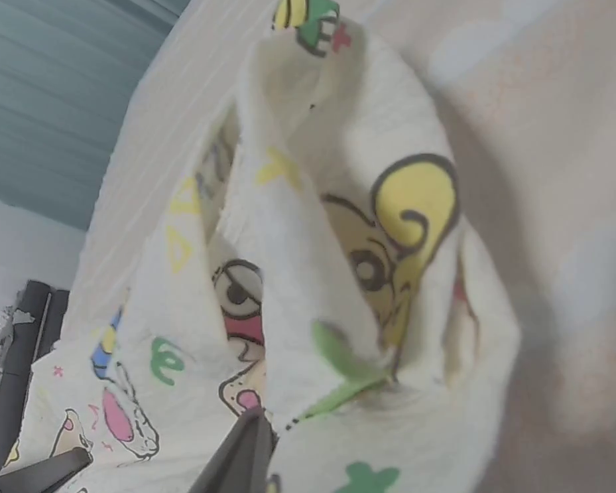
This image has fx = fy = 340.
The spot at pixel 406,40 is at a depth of 12cm.
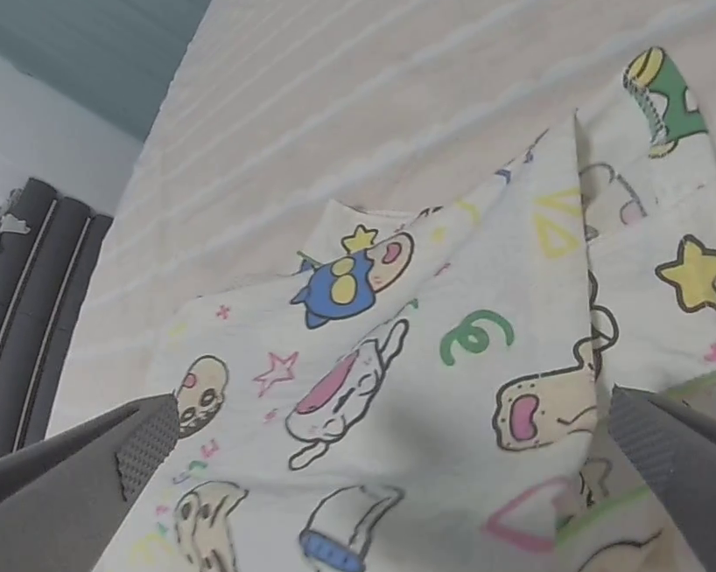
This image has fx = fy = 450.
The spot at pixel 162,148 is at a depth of 67cm.
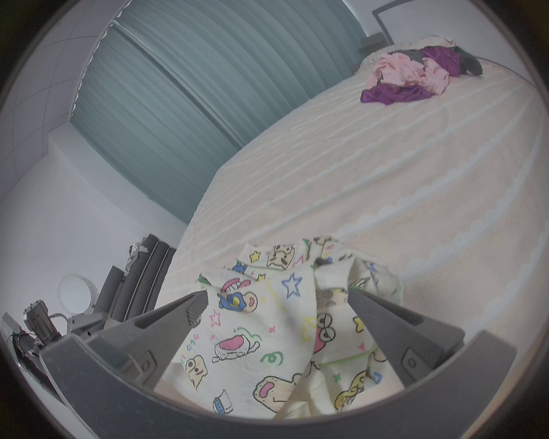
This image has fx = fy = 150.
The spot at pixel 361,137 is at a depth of 27cm.
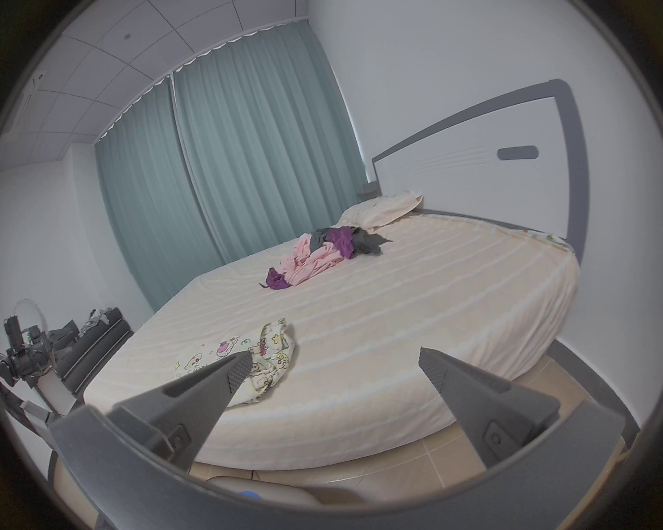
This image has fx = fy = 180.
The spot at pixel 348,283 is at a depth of 54cm.
